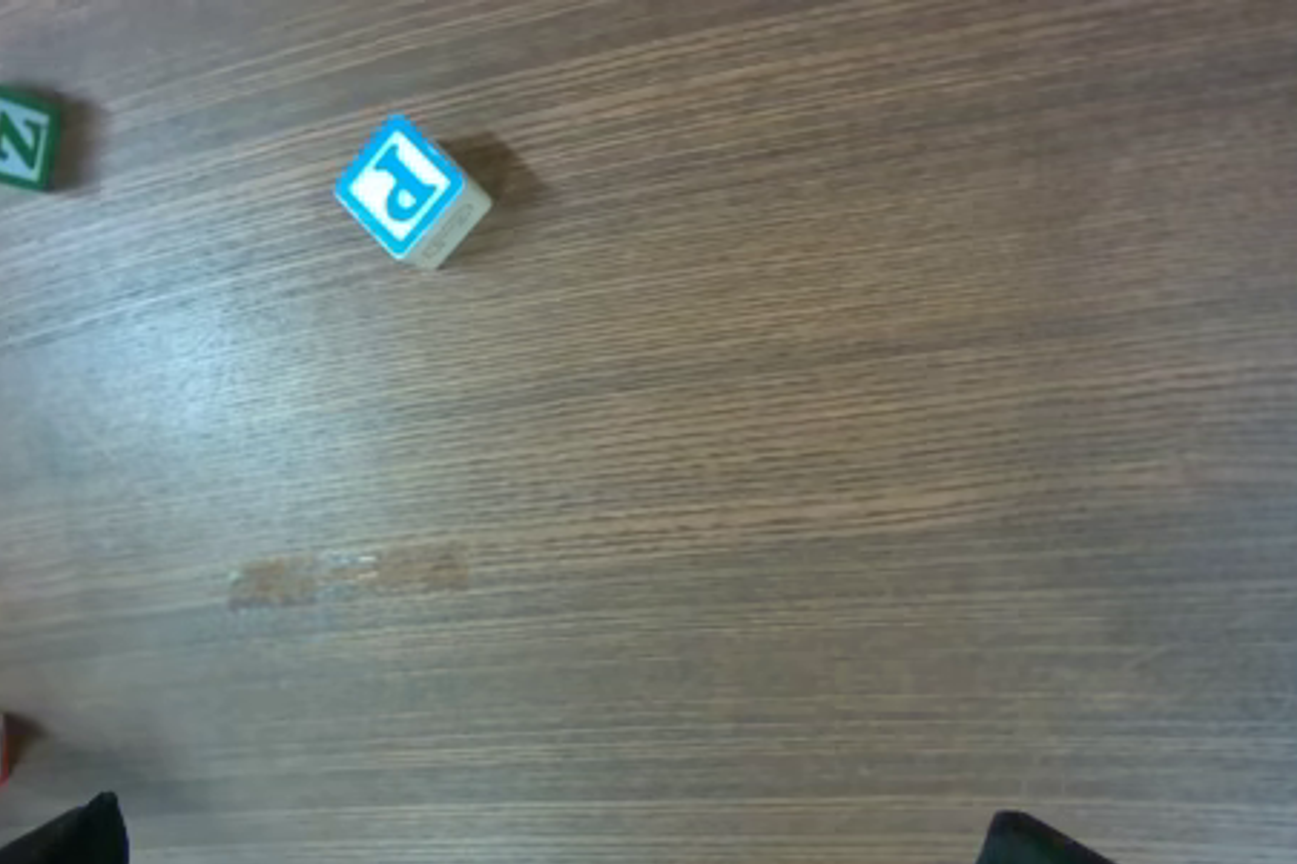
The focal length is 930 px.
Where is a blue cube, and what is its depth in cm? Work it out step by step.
Pixel: (406, 190)
Opposite edges: (360, 153), (460, 240)
Span in the image = √((460 − 360)² + (240 − 153)²) = 133 px
True span ≈ 3.8 cm
Distance = focal length × true span / span in the image = 930 × 3.8 / 133 = 26.6 cm
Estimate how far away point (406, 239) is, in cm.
26.7
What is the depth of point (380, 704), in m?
0.323
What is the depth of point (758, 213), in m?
0.273
